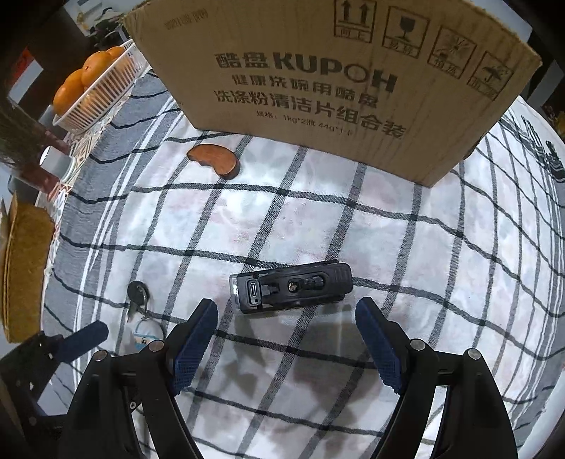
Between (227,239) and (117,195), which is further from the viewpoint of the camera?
(117,195)

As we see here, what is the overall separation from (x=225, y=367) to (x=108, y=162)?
28.4 centimetres

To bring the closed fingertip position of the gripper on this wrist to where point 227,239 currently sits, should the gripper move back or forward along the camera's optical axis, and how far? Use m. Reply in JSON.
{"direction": "forward", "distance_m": 0.030}

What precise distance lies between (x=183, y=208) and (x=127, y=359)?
13.5 cm

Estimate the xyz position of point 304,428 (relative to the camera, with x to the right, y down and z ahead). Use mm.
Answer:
(15, 141, 121)

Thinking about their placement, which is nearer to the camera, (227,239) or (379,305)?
(379,305)

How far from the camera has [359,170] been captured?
0.524 ft

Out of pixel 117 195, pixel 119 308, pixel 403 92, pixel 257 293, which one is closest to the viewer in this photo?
pixel 403 92

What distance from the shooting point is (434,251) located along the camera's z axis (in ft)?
0.46

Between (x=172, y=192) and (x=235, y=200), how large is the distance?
0.211 feet

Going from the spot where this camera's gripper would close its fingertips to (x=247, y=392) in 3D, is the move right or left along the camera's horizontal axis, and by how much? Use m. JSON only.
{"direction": "left", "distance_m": 0.030}

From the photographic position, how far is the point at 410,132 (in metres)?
0.10

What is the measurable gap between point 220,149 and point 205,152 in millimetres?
15

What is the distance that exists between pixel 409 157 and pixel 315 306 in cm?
12.3

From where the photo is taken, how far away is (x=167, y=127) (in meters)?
0.20

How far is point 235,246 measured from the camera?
0.16m

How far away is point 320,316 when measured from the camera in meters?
0.14

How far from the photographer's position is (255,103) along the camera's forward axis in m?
0.13

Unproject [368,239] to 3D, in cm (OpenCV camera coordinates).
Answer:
(5.9, -0.2, 14.8)

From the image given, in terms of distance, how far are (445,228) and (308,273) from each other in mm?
126

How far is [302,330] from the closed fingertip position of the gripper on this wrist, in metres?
0.03

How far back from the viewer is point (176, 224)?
168mm

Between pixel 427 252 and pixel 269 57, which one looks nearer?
pixel 269 57

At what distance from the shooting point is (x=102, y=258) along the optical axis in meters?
0.17

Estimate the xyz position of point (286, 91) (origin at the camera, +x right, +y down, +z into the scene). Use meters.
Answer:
(0.000, -0.093, 0.110)

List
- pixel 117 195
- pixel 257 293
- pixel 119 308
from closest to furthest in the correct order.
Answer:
1. pixel 257 293
2. pixel 119 308
3. pixel 117 195

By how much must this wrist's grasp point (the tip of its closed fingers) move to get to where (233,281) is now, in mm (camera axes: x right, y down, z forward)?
(-35, -12, 6)
